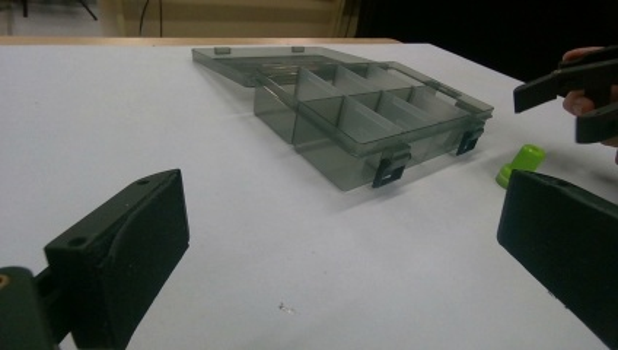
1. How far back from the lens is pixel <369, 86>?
0.30 meters
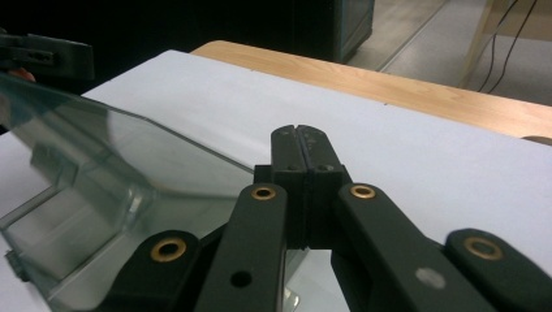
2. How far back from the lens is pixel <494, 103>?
0.33 meters
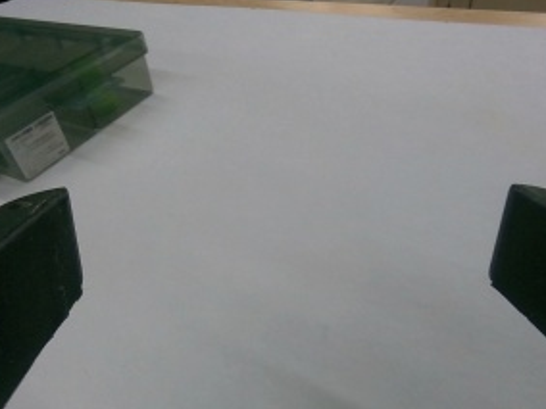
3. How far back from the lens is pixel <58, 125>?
0.26 meters
